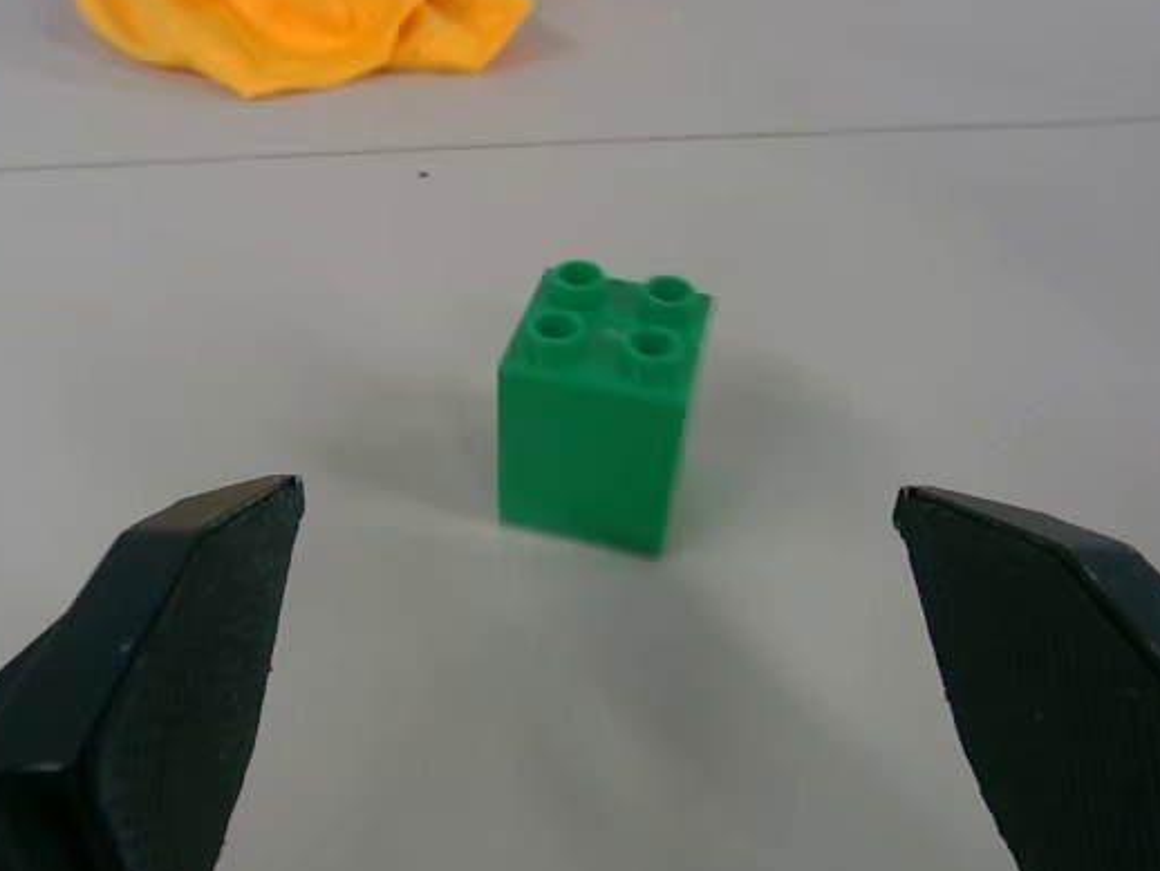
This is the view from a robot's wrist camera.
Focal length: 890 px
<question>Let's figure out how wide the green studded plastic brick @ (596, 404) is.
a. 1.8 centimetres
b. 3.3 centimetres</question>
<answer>b.</answer>
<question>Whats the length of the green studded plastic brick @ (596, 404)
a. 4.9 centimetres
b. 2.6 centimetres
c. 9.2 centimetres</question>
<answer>a.</answer>
